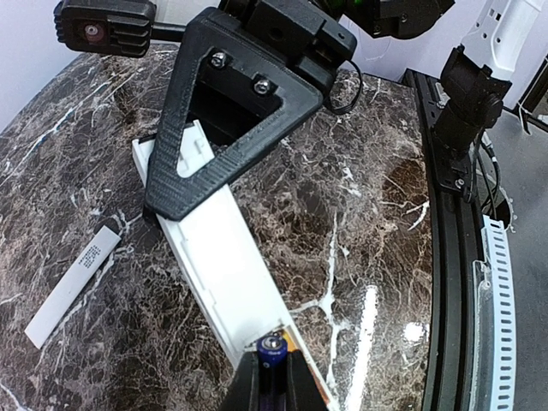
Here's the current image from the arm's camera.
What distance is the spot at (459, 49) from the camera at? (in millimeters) 270 mm
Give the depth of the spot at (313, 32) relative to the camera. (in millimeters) 101 mm
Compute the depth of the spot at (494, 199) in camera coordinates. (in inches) 13 in
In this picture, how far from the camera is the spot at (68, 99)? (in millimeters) 414 mm
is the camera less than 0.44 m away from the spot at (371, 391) Yes
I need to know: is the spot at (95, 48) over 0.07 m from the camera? Yes
